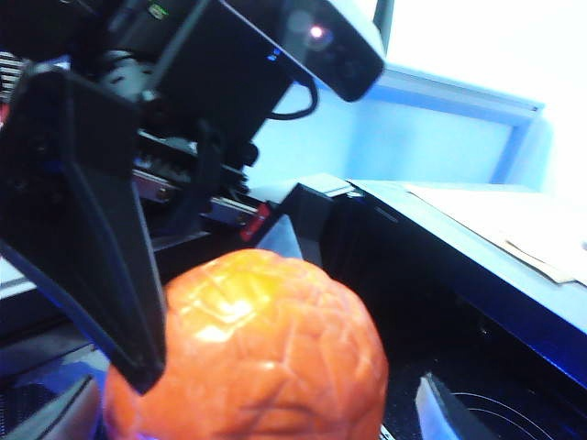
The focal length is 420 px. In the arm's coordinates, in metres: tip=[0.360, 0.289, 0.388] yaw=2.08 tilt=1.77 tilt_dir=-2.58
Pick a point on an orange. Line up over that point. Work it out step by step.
Orange: at (248, 348)
Spot straight below the gripper: (259, 380)
Error right in the image: about -0.005 m
Error up in the image: about -0.002 m
Image right, in the arm's axes = (cos(yaw), sin(yaw)) = (cos(2.08), sin(2.08)) = (-0.487, 0.873)
Image up, in the arm's axes = (-sin(yaw), cos(yaw)) = (-0.873, -0.487)
Move = error right * image right + error up * image up = -0.005 * (-0.487, 0.873) + (-0.002) * (-0.873, -0.487) = (0.004, -0.003) m
Goal = tip + move = (0.360, 0.289) + (0.004, -0.003) = (0.364, 0.286) m
Length of the move = sqrt(0.004^2 + (-0.003)^2) = 0.005 m
Lined up already (within 0.02 m)? 0.005 < 0.02, so yes
